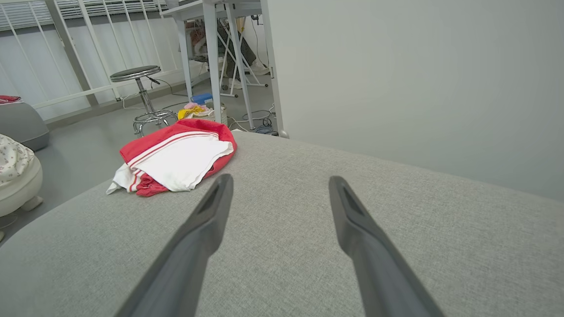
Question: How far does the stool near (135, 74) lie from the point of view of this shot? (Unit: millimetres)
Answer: Roughly 1533 mm.

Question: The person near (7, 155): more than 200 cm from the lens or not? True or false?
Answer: False.

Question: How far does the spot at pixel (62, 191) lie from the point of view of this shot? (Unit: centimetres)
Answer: That's 122.5 cm.

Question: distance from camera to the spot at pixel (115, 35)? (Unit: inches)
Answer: 96.3 in, roughly.

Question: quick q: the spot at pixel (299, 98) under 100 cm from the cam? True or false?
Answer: True.

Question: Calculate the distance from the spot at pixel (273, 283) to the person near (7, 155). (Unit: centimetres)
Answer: The distance is about 100.7 cm.

